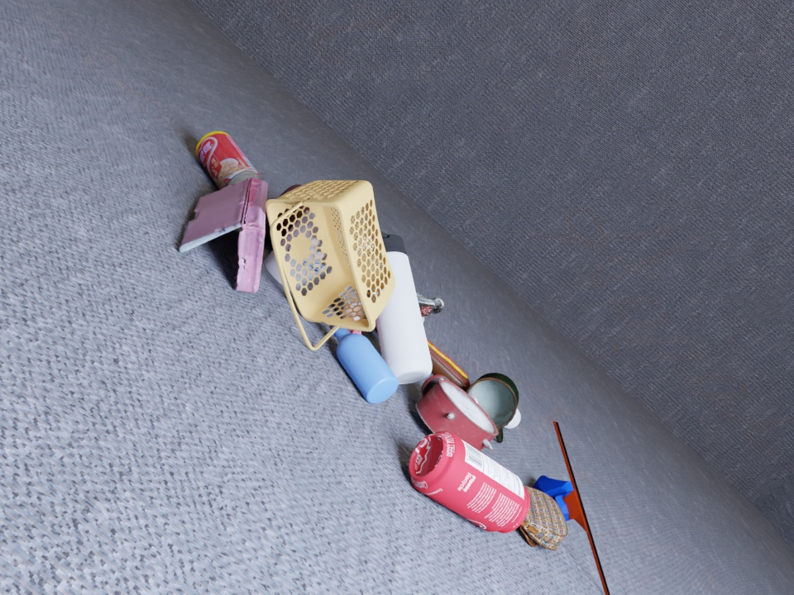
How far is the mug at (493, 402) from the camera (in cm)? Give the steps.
Edge pixels: (483, 374), (514, 426)
Real size ~ 9.9 cm
Apparent size = sqrt((514 - 483)**2 + (426 - 374)**2) = 61 px
Focal length ~ 760 px
Distance from the camera = focal length * real size / apparent size = 760 * 9.9 / 61 = 123.3 cm
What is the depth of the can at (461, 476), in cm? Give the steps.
Edge pixels: (413, 450), (526, 516)
Real size ~ 15.1 cm
Apparent size = sqrt((526 - 413)**2 + (516 - 450)**2) = 131 px
Distance from the camera = focal length * real size / apparent size = 760 * 15.1 / 131 = 87.6 cm
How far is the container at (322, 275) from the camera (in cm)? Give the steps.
Edge pixels: (313, 180), (346, 328)
Real size ~ 19.4 cm
Apparent size = sqrt((346 - 313)**2 + (328 - 180)**2) = 152 px
Distance from the camera = focal length * real size / apparent size = 760 * 19.4 / 152 = 97.0 cm
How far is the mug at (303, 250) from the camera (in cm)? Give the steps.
Edge pixels: (303, 206), (303, 296)
Real size ~ 13.2 cm
Apparent size = 296 - 206 = 90 px
Distance from the camera = focal length * real size / apparent size = 760 * 13.2 / 90 = 111.5 cm
